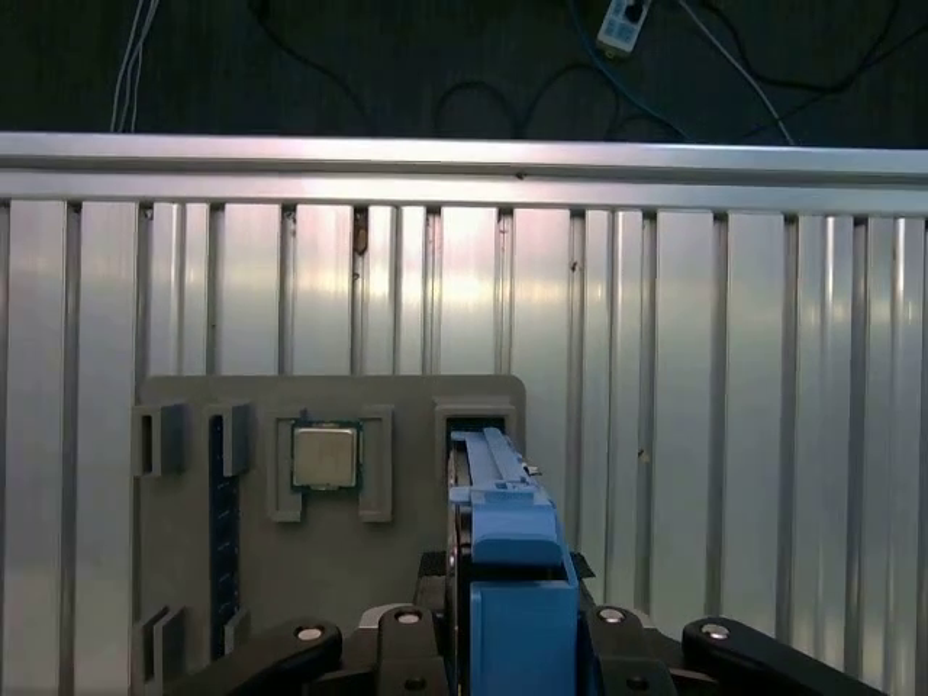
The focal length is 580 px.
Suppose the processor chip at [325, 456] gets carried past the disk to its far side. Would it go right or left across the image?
Right.
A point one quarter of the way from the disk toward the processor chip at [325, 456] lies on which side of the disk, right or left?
Left.
